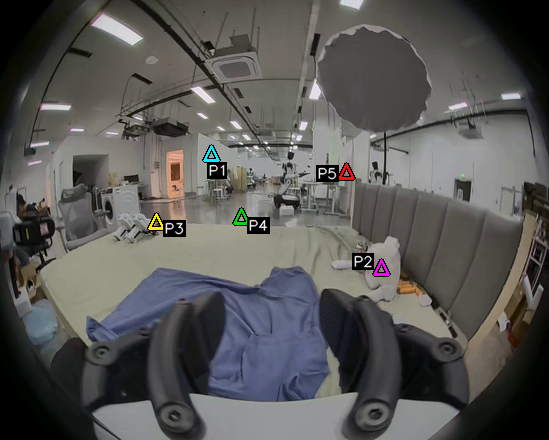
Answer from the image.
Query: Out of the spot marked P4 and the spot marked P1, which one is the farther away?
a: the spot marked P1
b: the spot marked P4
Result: a
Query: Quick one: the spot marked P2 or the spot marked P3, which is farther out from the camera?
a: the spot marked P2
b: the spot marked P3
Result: b
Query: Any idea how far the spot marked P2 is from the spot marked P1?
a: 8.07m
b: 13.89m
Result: a
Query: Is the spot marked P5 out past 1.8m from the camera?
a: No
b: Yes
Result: b
